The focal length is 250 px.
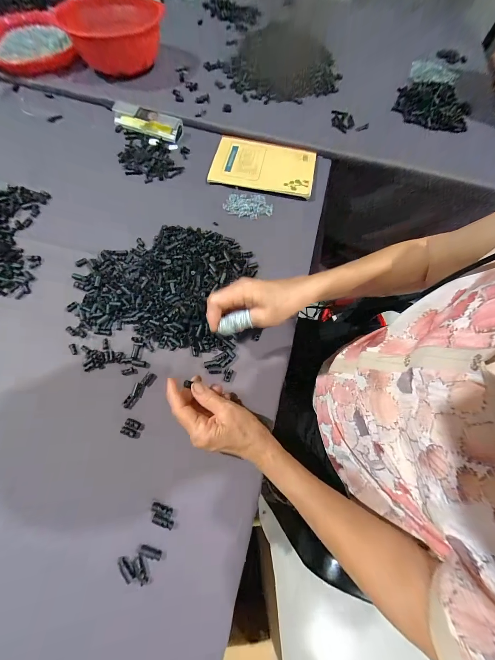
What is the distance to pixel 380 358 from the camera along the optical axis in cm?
30.6

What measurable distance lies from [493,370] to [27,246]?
0.642 meters

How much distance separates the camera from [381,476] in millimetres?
288

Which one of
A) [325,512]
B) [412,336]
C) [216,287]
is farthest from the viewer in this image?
[216,287]

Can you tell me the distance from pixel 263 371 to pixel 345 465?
0.160 metres

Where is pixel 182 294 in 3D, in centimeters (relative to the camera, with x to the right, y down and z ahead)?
(-10.3, -5.7, 39.2)

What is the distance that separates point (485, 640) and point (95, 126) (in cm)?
94.4

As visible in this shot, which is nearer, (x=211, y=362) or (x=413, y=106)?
(x=211, y=362)

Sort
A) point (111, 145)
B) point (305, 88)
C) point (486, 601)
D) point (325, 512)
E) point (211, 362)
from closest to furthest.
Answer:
point (486, 601), point (325, 512), point (211, 362), point (111, 145), point (305, 88)

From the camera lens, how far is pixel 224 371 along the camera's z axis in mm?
356

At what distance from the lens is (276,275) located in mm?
602

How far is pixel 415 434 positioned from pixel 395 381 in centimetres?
7.3

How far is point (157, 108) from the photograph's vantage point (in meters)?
0.614

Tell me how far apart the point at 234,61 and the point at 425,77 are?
517 millimetres

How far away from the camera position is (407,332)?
295 millimetres

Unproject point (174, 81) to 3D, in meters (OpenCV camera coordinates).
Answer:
(-0.191, -0.654, 0.655)

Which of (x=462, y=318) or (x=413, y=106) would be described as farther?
(x=413, y=106)

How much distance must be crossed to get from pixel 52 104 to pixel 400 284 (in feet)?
2.868

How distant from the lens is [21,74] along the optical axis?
24.52 inches

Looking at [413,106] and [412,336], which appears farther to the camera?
[413,106]

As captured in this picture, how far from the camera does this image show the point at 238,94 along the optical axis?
0.617 metres

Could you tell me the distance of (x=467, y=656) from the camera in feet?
0.564

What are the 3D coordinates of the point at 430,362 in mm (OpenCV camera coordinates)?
(174, 31, 237)
